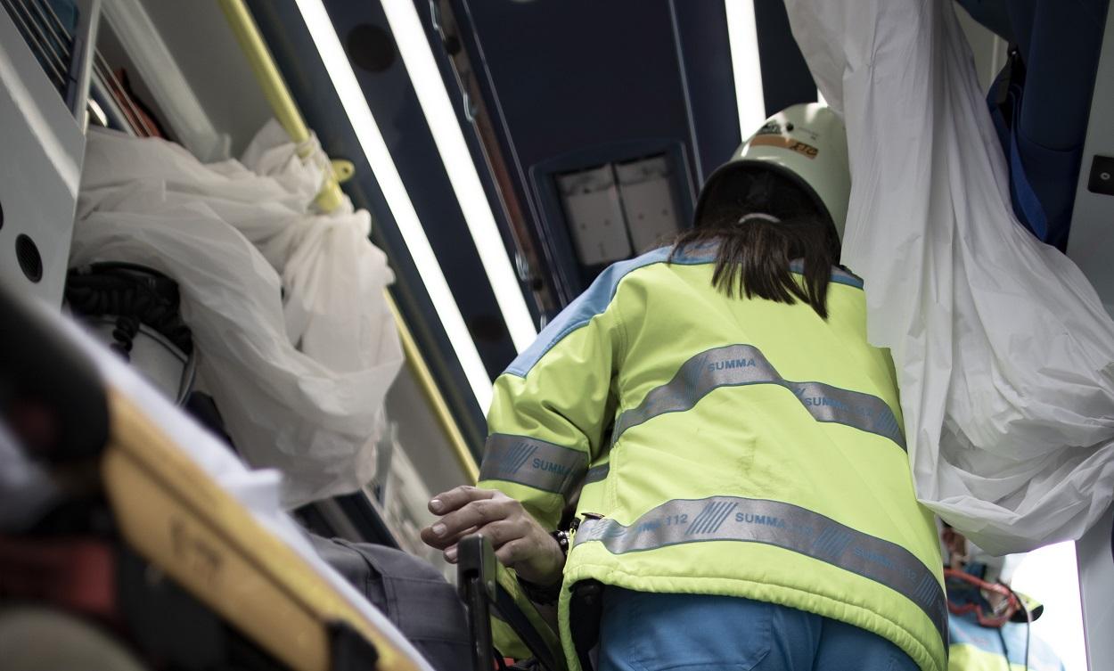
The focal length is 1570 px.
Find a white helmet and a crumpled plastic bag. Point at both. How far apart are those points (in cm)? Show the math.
White helmet: pixel (790, 164), depth ~ 245.9 cm
Crumpled plastic bag: pixel (258, 296), depth ~ 233.9 cm
Offset across the image ~ 83.9 cm
Depth offset = 245.9 - 233.9 = 12.0 cm
Straight-line distance = sqrt(offset across the image**2 + depth offset**2) = sqrt(83.9**2 + 12.0**2) = 84.8 cm
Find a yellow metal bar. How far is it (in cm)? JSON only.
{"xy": [433, 394], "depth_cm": 313.6}
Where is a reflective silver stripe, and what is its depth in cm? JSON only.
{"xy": [775, 533], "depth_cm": 184.0}
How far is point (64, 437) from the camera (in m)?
1.200
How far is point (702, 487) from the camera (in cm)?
188.8
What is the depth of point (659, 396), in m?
2.040
